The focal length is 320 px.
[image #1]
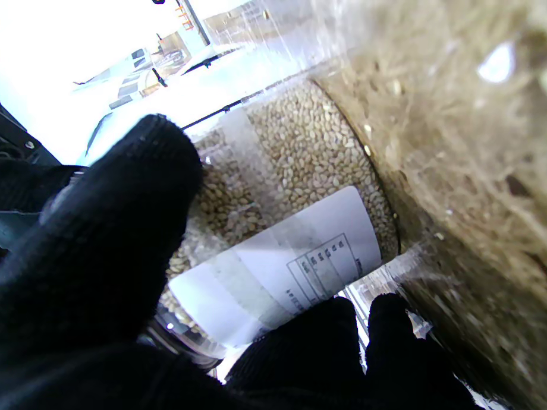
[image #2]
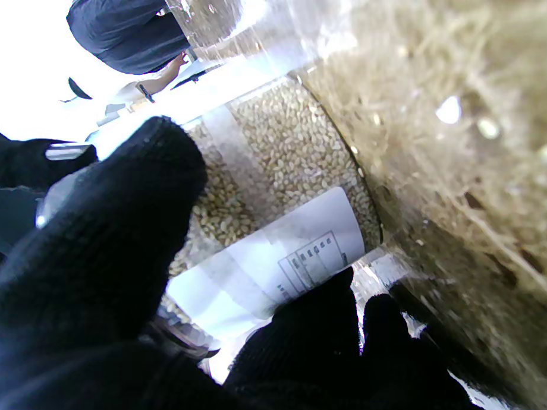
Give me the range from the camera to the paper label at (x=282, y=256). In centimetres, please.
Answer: Approx. 10.5 cm
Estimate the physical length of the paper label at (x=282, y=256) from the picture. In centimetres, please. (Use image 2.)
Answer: Approx. 6.1 cm
